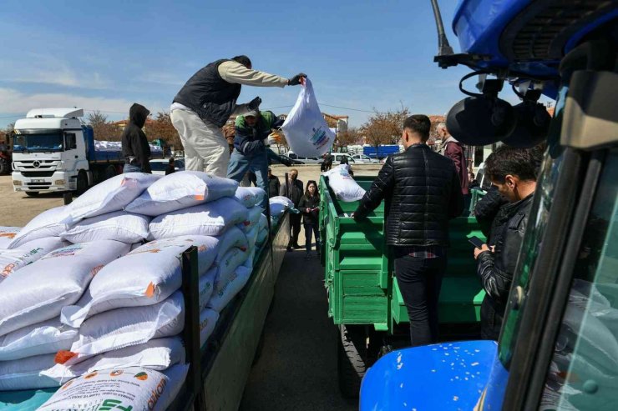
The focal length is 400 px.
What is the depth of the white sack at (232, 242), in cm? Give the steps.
Edges: (217, 250), (248, 242)
Actual span ≈ 22.0 cm
Span in pixels = √((248 - 217)² + (250 - 242)²) = 32 px
Depth = focal length · actual span / span in pixels = 400 · 22.0 / 32 = 275.0 cm
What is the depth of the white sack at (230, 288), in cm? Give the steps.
Edges: (249, 267), (212, 309)
Actual span ≈ 35.5 cm
Span in pixels = √((249 - 212)² + (309 - 267)²) = 56 px
Depth = focal length · actual span / span in pixels = 400 · 35.5 / 56 = 253.6 cm
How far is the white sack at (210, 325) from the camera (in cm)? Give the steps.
Edges: (213, 310), (201, 347)
Actual span ≈ 20.4 cm
Span in pixels = √((213 - 201)² + (347 - 310)²) = 39 px
Depth = focal length · actual span / span in pixels = 400 · 20.4 / 39 = 209.2 cm
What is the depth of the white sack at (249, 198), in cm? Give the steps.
Edges: (234, 196), (264, 196)
Actual span ≈ 28.1 cm
Span in pixels = 264 - 234 = 30 px
Depth = focal length · actual span / span in pixels = 400 · 28.1 / 30 = 374.7 cm
